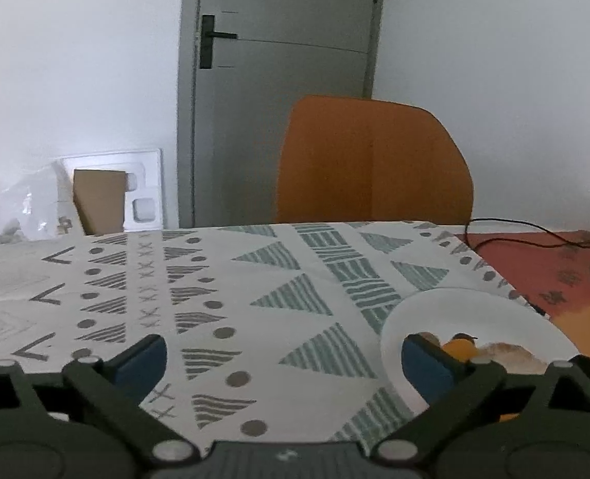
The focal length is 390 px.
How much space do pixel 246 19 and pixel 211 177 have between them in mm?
718

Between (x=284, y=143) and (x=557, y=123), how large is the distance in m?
0.72

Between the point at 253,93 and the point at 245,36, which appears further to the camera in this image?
the point at 253,93

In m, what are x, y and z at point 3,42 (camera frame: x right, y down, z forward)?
(-1.225, -0.846, 1.102)

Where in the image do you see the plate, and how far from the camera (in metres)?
[486,316], 0.344 metres

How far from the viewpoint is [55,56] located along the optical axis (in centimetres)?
122.7

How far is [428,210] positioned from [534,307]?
0.46 metres

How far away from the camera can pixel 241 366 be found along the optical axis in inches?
11.62

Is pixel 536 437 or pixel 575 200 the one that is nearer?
pixel 536 437

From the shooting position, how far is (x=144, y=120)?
147.8 centimetres

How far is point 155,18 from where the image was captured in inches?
51.00

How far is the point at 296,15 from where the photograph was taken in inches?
57.23

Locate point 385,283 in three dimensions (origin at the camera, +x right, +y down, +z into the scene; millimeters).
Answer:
(103, 50, 422)

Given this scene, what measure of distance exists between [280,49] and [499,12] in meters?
0.92

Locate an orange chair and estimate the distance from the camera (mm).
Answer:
(372, 162), 830 mm

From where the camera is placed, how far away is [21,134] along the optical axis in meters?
1.31

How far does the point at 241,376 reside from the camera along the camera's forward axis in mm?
287

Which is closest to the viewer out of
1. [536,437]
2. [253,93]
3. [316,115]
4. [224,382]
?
[536,437]

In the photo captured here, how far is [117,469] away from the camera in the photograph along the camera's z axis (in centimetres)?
4.9
